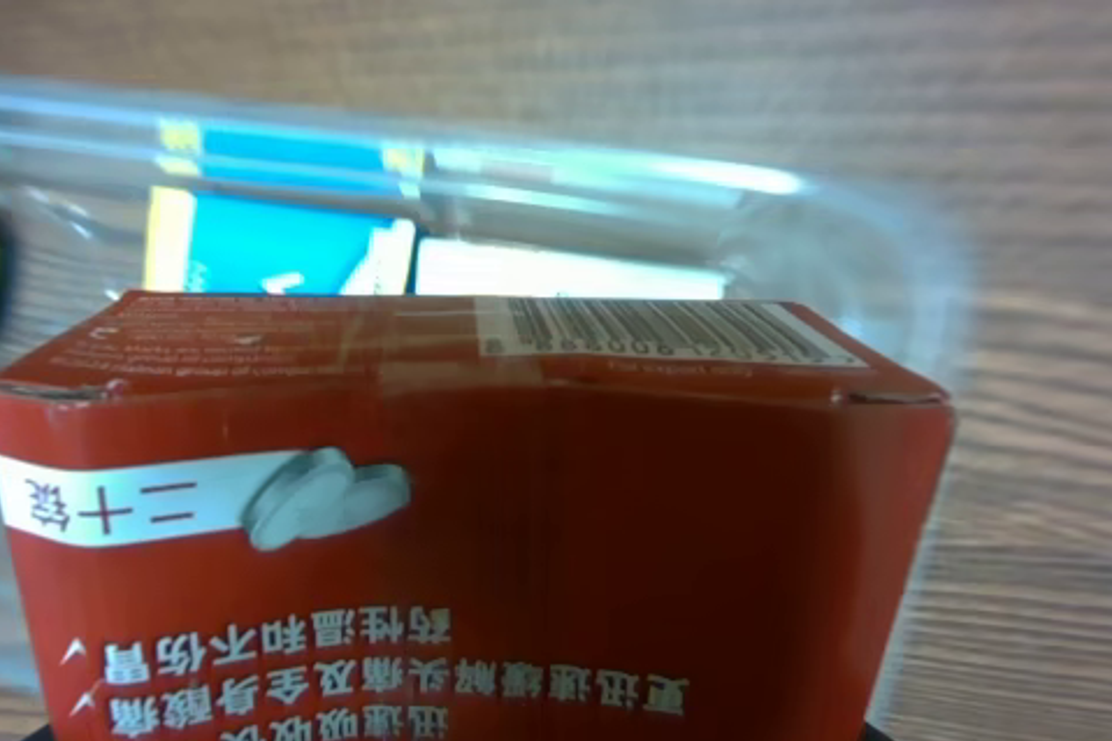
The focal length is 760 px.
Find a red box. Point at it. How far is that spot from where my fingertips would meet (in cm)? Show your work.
Where the fingertips would meet: pixel (448, 691), depth ≈ 9.5 cm
Red box: pixel (465, 554), depth ≈ 5.6 cm
Ahead = object depth - fingertip depth = 5.6 - 9.5 = -3.9 cm
Right of the fingertips ≈ 0.1 cm
Down from the fingertips ≈ -2.5 cm
Distance = √(ahead² + right² + down²) = √((-3.9)² + 0.1² + (-2.5)²) = 4.6 cm
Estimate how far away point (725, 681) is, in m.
0.059
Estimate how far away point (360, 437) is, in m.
0.053
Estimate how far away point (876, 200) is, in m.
0.221
